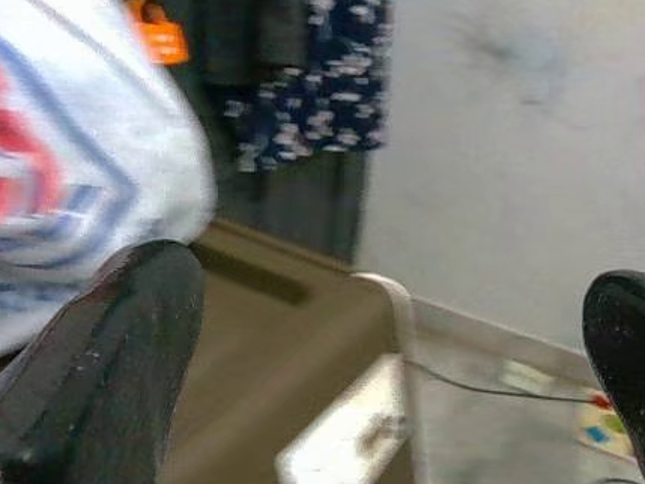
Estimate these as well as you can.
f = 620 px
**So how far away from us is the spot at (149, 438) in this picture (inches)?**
3.2 in.

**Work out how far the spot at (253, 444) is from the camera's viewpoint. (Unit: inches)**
9.6 in.

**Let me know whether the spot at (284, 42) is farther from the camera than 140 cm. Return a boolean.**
False

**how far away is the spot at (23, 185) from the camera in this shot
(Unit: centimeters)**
25.0 cm.

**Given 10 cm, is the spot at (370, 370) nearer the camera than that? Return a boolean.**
False

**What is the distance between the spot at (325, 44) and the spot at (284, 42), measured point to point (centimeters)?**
23.2 cm.

